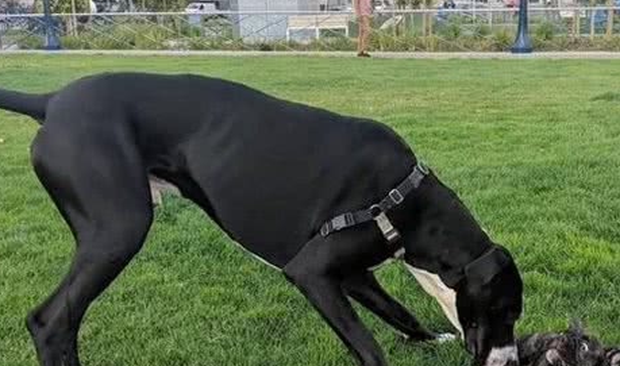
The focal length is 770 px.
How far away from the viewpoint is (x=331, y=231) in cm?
307

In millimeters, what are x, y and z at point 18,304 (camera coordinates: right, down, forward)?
(-1540, 642, 4059)

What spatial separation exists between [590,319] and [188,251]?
2473 mm

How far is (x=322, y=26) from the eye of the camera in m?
23.6

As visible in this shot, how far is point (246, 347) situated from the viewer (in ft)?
11.9

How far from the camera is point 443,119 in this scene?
30.3 ft

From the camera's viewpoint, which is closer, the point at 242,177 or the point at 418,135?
the point at 242,177

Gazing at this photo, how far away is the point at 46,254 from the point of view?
4820 mm

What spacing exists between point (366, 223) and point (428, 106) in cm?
762

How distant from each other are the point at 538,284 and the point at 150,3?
33.5 m

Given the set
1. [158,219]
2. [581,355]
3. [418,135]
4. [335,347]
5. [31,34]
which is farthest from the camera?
[31,34]

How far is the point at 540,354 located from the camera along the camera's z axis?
3.01m

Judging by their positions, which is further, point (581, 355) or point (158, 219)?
point (158, 219)

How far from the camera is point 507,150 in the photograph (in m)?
7.45

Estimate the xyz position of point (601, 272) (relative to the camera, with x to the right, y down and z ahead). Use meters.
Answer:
(1.67, 0.51, 4.34)

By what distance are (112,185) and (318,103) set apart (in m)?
7.99

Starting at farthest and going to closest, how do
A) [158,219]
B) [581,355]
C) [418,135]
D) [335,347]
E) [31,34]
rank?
[31,34]
[418,135]
[158,219]
[335,347]
[581,355]

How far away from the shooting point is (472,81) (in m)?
13.2

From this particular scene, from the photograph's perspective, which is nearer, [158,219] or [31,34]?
[158,219]

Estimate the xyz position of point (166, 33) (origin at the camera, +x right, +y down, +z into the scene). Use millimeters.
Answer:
(-4570, -4785, 24686)

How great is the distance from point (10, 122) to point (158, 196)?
24.4 ft

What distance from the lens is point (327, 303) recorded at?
3.04m

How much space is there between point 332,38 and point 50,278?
19102 millimetres
